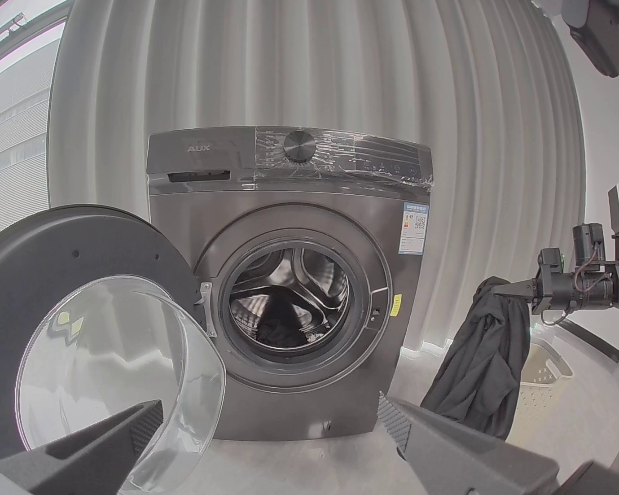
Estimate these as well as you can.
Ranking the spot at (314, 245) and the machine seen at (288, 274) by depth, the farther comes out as the machine seen at (288, 274).
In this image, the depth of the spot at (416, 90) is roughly 34.1 inches.
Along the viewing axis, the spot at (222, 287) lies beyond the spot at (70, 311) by 12.1 inches.
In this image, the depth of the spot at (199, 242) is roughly 16.7 inches.
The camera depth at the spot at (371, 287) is 20.4 inches.
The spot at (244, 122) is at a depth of 30.9 inches.
